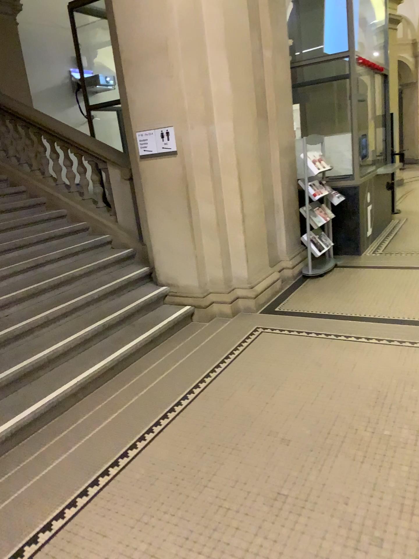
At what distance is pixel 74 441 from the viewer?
277 centimetres

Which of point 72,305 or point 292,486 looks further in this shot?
point 72,305

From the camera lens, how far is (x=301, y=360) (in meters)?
3.43

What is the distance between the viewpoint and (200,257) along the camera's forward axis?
4457 mm

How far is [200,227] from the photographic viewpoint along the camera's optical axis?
4410 millimetres

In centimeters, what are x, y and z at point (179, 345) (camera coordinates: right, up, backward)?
(-25, -62, -399)

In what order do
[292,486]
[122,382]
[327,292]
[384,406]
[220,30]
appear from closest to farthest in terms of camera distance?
[292,486]
[384,406]
[122,382]
[220,30]
[327,292]

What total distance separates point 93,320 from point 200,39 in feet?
8.51

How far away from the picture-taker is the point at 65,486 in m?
2.36

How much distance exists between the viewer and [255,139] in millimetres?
4816

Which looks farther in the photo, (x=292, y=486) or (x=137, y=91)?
(x=137, y=91)

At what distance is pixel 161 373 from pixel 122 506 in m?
1.37

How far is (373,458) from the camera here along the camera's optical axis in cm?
231

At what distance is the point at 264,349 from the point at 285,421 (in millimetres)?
1025

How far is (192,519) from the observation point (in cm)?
206

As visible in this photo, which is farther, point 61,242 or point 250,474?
point 61,242

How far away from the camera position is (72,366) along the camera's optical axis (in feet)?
11.2

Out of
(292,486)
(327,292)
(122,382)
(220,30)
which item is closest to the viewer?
(292,486)

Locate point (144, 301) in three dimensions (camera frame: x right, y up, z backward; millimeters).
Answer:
(-618, -268, -4434)

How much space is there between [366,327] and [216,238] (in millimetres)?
1617

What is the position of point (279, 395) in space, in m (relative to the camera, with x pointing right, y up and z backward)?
(0.46, -0.79, -2.99)

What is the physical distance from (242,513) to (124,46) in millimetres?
3784

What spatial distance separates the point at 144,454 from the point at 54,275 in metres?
2.35
